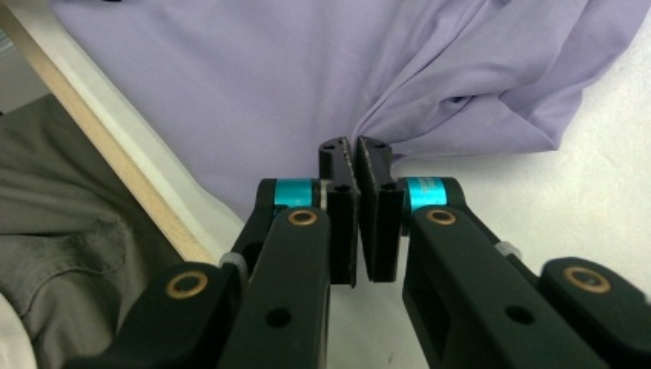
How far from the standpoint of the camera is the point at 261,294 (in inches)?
2.10

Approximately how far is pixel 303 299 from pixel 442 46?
9.8 centimetres

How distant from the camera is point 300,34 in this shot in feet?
0.45

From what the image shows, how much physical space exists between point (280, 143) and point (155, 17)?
97mm

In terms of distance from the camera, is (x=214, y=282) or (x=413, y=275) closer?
(x=214, y=282)

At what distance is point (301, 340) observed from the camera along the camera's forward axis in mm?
46

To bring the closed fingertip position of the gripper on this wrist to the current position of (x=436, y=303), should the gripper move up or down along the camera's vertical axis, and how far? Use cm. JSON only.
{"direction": "down", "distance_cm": 2.0}

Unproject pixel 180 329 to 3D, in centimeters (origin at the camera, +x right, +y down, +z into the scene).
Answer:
(-2.1, 2.2, 4.9)

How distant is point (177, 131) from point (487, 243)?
141 millimetres

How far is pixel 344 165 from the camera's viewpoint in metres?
0.10

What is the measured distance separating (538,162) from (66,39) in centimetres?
23.5

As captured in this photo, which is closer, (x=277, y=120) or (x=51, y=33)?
(x=277, y=120)

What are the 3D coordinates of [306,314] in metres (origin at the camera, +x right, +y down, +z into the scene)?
(-0.003, 0.020, 0.050)

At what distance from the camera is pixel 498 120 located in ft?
0.33

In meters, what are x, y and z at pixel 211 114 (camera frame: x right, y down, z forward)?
(-0.049, -0.030, 0.142)

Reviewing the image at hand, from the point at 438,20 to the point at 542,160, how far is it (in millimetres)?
63

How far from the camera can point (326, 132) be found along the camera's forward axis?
0.410 feet

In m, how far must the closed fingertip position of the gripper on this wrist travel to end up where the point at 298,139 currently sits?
0.04

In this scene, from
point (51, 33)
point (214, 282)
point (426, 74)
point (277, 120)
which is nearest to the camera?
point (214, 282)

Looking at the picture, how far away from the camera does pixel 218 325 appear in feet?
0.18

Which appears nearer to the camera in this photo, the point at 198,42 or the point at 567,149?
the point at 567,149

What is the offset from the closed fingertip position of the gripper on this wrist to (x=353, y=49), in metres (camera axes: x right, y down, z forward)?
(0.002, -0.057, 0.013)

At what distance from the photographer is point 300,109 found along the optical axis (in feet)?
0.43

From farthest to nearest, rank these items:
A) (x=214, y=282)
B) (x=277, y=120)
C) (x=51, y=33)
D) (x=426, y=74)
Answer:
1. (x=51, y=33)
2. (x=277, y=120)
3. (x=426, y=74)
4. (x=214, y=282)

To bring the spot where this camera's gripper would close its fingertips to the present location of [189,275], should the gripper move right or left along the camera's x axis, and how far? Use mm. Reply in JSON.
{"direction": "left", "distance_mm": 33}

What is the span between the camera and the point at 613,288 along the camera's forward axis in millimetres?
55

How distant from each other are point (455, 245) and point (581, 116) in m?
0.09
